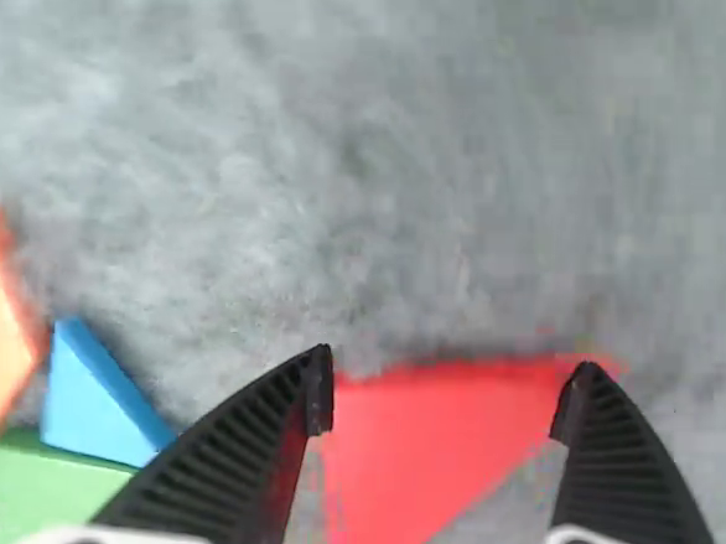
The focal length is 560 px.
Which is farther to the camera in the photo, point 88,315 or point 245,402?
point 88,315

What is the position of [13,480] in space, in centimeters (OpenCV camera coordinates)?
(-8.7, 5.2, 13.9)

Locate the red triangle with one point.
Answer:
(442,441)

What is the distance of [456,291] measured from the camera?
0.426 ft

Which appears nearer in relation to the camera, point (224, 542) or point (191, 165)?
point (224, 542)

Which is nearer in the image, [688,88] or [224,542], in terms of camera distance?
[224,542]

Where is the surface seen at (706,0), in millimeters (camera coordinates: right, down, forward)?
(68, -54, 110)

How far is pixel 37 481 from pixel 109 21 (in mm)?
110

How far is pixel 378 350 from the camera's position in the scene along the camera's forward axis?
0.135m

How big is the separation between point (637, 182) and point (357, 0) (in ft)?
0.231

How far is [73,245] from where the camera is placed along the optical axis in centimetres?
12.8

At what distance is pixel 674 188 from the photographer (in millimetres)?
122

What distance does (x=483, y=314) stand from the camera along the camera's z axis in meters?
0.132

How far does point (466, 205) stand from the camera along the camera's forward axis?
123 millimetres

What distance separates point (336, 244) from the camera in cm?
12.7

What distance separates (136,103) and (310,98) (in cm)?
3.6

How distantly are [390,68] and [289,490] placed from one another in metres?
0.085

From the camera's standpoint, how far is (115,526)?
7.8 cm
